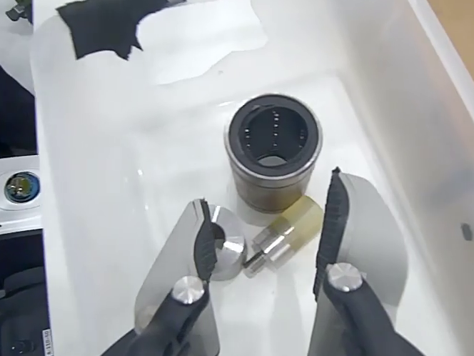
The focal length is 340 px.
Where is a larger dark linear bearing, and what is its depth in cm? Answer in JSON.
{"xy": [273, 138], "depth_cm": 20.8}
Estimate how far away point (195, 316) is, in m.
0.082
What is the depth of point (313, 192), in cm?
24.1
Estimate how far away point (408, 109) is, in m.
0.209
